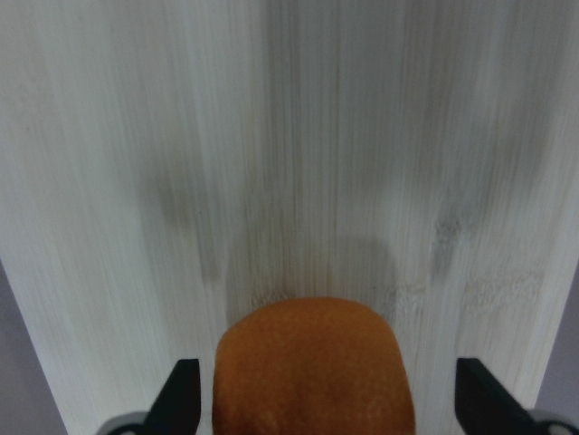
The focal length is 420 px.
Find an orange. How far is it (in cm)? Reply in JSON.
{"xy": [310, 364], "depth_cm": 12.7}
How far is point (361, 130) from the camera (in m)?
0.144
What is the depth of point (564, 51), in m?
0.142
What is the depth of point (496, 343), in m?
0.200
